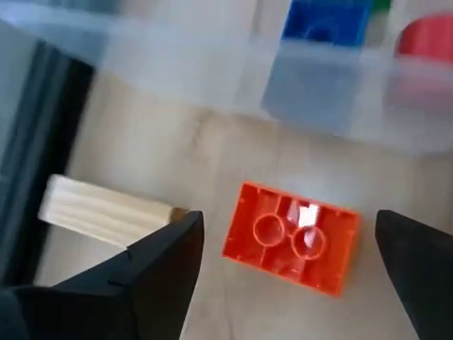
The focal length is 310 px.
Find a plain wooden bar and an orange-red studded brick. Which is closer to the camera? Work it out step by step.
Plain wooden bar: pixel (108, 209), depth ≈ 15.3 cm
Orange-red studded brick: pixel (289, 238), depth ≈ 12.3 cm
Comparison: 12.3 < 15.3
Closer: orange-red studded brick
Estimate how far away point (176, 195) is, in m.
0.158
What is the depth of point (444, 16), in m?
0.111
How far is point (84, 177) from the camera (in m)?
0.176
